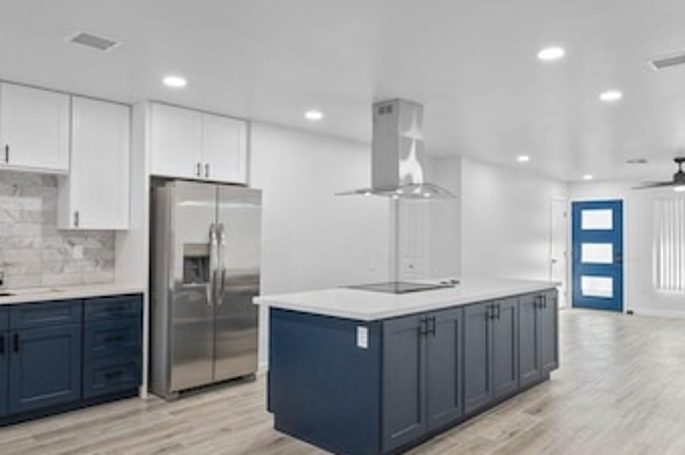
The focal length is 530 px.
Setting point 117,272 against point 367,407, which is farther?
point 117,272

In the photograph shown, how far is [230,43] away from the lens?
3252 millimetres

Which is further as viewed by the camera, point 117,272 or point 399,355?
point 117,272

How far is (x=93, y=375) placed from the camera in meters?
4.34

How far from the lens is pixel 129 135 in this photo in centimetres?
486

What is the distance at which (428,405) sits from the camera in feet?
11.3

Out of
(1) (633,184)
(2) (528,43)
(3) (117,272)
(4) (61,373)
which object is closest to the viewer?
(2) (528,43)

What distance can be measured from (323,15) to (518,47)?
1.21m

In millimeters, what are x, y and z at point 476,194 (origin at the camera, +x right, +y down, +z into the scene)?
(1979, -481, 7518)

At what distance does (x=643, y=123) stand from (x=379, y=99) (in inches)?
104

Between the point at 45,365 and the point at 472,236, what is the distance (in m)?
5.31

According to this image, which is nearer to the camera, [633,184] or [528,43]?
[528,43]

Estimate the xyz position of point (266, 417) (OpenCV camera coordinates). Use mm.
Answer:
(-548, 1439, 4037)

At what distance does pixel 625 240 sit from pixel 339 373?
7957mm

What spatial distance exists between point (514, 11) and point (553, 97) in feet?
5.76

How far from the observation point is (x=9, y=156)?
4.22 metres

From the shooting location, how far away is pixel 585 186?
990 centimetres

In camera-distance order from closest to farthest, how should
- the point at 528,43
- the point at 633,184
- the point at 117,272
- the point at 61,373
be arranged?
the point at 528,43, the point at 61,373, the point at 117,272, the point at 633,184

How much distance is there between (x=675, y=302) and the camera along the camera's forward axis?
870 centimetres

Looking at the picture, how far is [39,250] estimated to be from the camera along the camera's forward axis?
4.67m

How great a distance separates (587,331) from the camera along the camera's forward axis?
7500 mm

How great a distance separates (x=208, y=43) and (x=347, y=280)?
3.56 metres

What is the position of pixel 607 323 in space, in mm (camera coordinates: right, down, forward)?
(4297, 1542, 8163)
